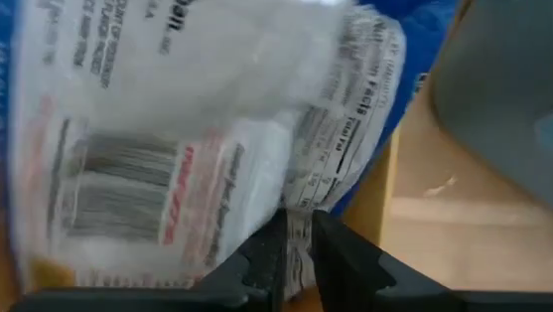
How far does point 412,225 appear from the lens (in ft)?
0.592

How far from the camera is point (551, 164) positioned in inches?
6.06

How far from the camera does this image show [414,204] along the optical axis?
18.3cm

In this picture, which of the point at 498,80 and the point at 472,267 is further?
the point at 472,267

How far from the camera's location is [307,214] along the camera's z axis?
4.35 inches

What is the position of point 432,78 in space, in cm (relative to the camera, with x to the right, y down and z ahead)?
(9.0, -4.5, 19.0)

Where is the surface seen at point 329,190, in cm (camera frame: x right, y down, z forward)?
(1.8, 1.2, 10.9)

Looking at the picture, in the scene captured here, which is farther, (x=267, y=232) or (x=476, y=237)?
(x=476, y=237)

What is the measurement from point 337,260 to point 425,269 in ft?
0.422

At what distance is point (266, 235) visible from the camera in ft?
0.271

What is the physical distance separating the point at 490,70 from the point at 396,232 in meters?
0.090

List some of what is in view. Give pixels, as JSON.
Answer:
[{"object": "blue-and-white noodle packet", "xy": [175, 133]}]

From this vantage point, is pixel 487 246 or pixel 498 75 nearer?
pixel 498 75

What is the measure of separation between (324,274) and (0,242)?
0.132m

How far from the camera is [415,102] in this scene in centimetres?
19.2

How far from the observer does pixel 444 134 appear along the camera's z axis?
0.195 metres

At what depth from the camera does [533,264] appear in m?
0.200
